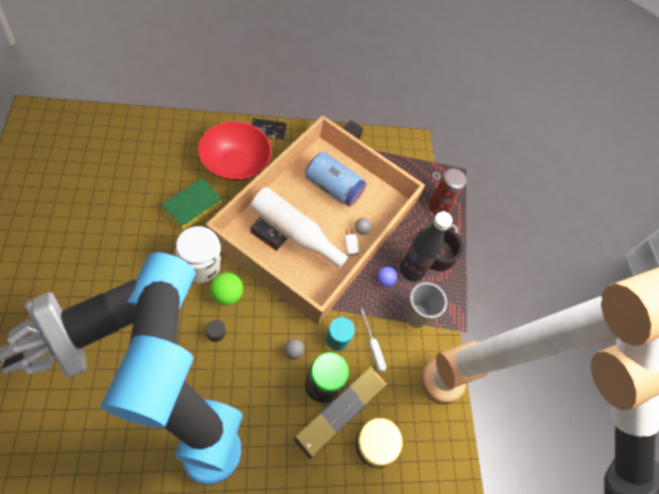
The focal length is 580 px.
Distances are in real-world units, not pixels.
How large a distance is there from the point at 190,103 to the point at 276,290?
5.180 ft

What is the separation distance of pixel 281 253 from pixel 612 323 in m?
0.776

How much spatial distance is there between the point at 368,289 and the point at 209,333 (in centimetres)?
34.5

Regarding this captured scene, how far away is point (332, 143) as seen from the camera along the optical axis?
1.422 m

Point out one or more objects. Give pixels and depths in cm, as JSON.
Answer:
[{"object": "can", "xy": [446, 191], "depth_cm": 129.1}, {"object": "card", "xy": [270, 128], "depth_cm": 143.0}, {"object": "jar", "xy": [199, 252], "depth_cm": 114.4}]

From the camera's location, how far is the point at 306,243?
121.9cm

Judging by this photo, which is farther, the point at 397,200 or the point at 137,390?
the point at 397,200

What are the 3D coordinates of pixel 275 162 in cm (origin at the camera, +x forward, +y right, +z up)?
(129.5, -12.1, 19.0)

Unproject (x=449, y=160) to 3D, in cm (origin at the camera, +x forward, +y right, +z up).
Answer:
(260.0, 55.0, 39.8)

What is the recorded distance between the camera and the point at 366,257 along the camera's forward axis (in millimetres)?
1225

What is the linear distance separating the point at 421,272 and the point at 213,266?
1.434 ft

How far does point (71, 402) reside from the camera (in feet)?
3.565

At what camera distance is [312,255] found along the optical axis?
4.212ft

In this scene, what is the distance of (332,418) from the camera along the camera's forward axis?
109.8 cm

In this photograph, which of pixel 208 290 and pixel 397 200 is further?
pixel 397 200

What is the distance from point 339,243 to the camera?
130.6cm

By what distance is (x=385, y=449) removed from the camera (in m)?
1.089
